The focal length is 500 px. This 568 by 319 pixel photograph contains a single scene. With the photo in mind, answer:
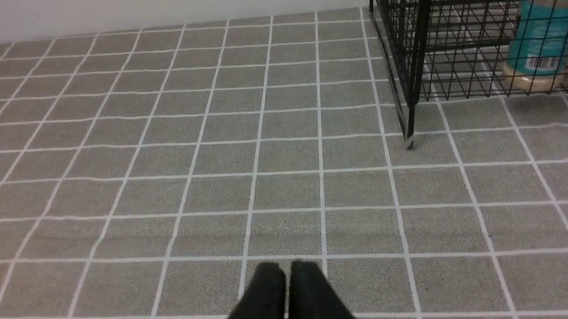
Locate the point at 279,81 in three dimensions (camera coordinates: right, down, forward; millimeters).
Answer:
(-5, -80, 520)

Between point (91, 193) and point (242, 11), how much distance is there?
350mm

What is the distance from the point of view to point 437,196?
14.48 inches

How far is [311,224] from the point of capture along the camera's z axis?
356mm

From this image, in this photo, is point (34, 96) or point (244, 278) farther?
point (34, 96)

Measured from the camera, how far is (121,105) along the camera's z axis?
1.677ft

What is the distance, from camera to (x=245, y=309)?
92mm

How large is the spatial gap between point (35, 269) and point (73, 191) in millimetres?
80

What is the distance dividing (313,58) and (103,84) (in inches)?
9.07

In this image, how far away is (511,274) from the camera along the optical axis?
1.016 feet

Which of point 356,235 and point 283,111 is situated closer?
point 356,235

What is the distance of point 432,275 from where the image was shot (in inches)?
12.32

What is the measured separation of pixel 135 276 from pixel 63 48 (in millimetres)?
409

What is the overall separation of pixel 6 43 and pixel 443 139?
562mm

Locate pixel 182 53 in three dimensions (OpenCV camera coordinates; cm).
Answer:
(-11.9, -12.5, 59.1)

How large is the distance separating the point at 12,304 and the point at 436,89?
0.385m

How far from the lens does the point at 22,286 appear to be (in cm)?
33.3

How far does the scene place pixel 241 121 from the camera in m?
0.470

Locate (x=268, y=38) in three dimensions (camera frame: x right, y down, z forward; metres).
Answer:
(-0.019, -0.143, 0.601)

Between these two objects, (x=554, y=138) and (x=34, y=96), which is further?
(x=34, y=96)

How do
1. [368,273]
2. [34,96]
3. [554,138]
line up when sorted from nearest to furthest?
[368,273]
[554,138]
[34,96]

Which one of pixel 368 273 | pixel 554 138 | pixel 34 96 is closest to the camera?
pixel 368 273

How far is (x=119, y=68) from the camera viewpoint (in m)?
0.576
